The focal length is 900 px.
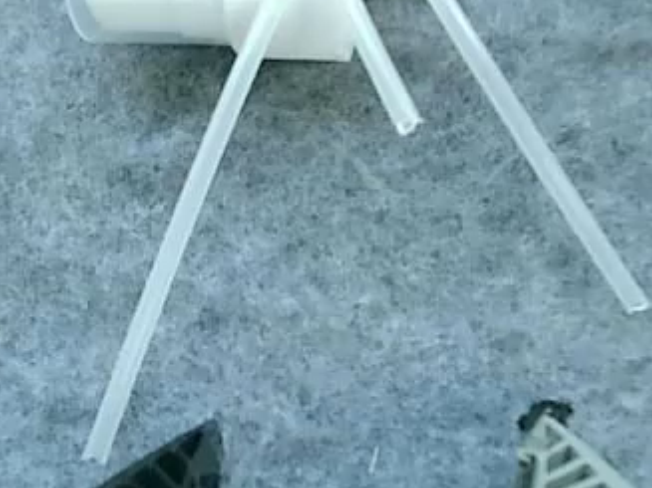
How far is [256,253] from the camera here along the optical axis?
137mm

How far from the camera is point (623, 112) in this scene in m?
0.132

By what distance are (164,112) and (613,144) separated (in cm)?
6.7

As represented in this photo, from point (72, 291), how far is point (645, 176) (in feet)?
0.285

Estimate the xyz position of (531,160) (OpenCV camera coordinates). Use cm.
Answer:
(2.9, -1.2, 13.3)

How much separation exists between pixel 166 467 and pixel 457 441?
0.042 metres

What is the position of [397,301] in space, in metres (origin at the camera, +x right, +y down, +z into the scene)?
(0.011, 0.009, 0.133)

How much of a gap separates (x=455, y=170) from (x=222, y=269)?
38mm

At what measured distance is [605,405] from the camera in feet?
0.416

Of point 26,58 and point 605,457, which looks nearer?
point 605,457

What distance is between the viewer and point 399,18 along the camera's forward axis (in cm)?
13.9

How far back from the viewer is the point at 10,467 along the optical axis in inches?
5.49

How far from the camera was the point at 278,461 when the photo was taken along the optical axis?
133 mm

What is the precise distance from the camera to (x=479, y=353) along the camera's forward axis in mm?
130

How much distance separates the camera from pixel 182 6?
4.84 inches

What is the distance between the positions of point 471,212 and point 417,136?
1.4 centimetres

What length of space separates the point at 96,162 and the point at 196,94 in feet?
0.063

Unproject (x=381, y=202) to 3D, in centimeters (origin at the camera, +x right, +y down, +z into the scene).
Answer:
(0.8, -0.6, 13.5)

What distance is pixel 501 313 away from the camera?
0.130 meters
